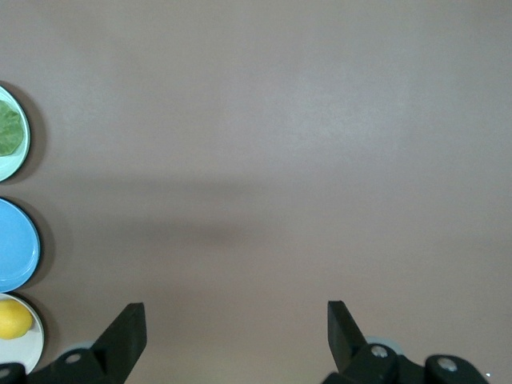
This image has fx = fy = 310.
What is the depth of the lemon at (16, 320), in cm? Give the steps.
Real span ≈ 6.8 cm
Opposite edges: (16, 301), (16, 338)
Span in pixels = 338 − 301 = 37 px
Depth = focal length × real span / span in pixels = 310 × 6.8 / 37 = 57.0 cm
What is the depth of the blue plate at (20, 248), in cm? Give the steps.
Real span ≈ 15.5 cm
Opposite edges: (19, 286), (20, 209)
Span in pixels = √((20 − 19)² + (286 − 209)²) = 77 px
Depth = focal length × real span / span in pixels = 310 × 15.5 / 77 = 62.4 cm
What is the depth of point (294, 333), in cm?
61.7
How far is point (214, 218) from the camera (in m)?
0.591
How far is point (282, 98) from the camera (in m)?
0.554
